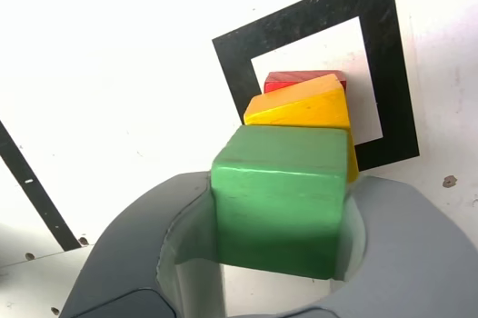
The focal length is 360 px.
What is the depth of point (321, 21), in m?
0.19
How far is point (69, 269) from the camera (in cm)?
32.4
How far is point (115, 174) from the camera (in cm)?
26.6
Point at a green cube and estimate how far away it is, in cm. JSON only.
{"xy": [279, 176], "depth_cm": 9.9}
